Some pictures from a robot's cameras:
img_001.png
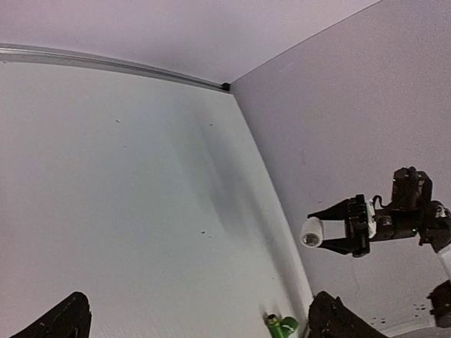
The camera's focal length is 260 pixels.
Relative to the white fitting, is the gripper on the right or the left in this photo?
left

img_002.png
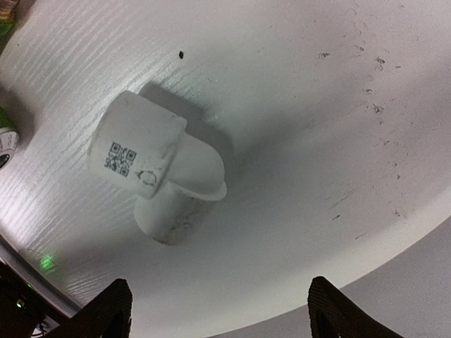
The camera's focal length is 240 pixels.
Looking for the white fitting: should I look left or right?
left

